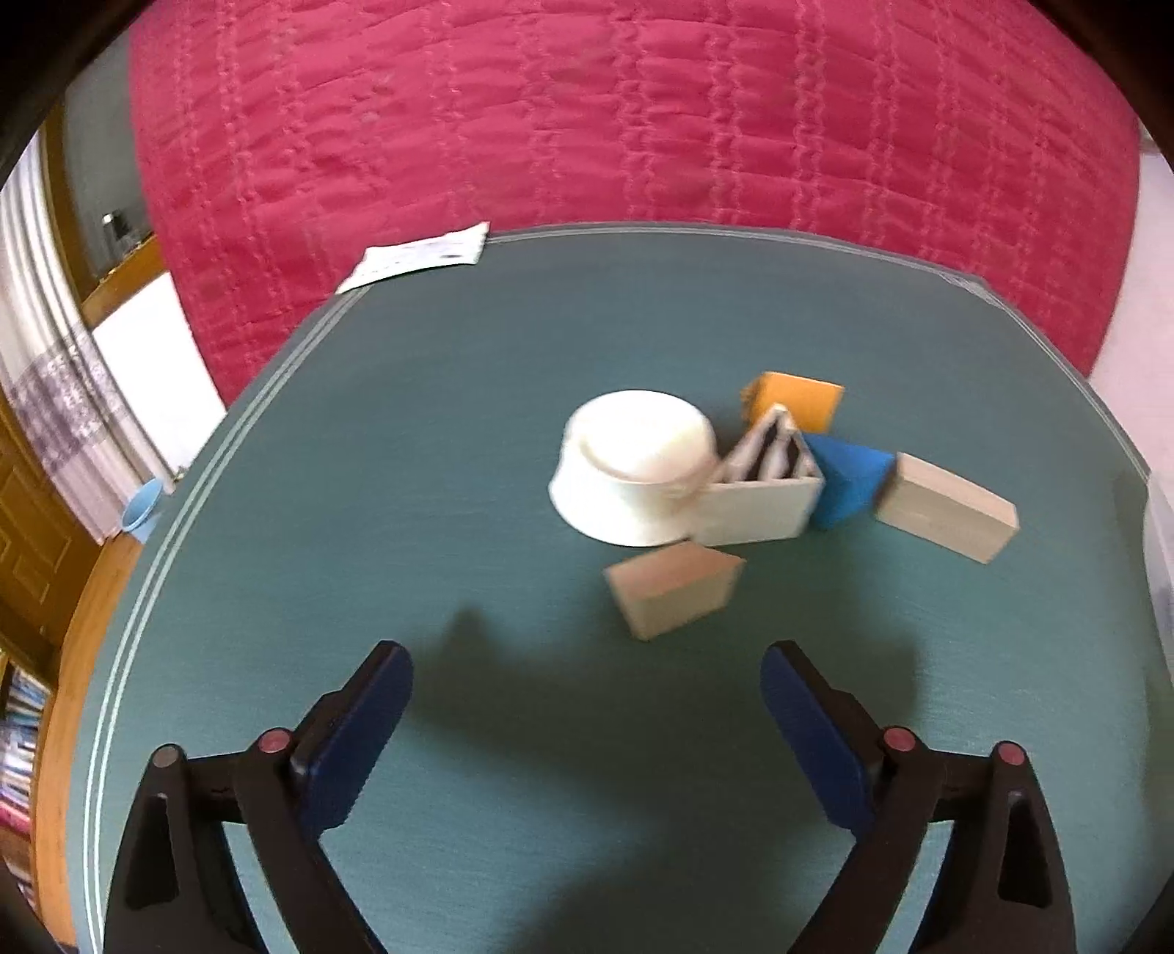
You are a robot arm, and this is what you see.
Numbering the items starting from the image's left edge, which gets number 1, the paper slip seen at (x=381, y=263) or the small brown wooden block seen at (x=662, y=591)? the paper slip
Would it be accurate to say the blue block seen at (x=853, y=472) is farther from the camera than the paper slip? no
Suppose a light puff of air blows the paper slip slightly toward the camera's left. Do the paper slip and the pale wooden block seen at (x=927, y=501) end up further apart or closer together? further apart
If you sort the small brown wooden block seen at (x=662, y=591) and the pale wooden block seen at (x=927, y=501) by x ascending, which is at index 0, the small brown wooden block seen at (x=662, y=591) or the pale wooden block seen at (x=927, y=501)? the small brown wooden block
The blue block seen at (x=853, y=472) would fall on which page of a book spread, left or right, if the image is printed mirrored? left
